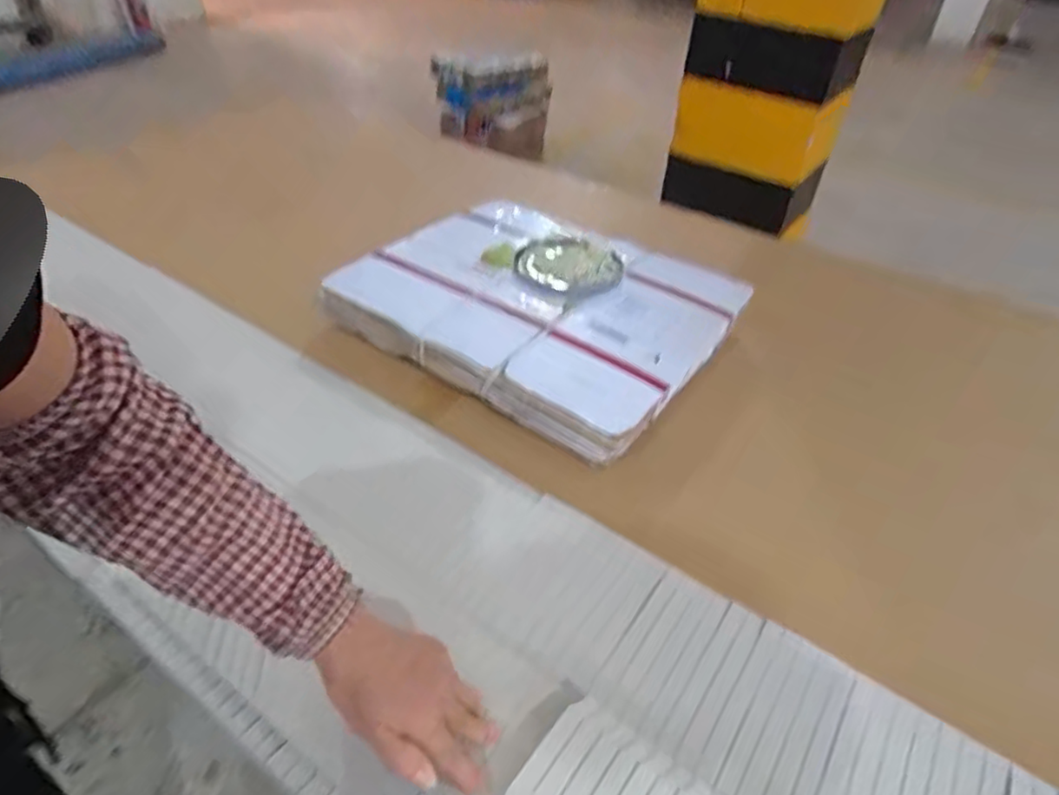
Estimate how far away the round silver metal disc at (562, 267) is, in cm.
98.4
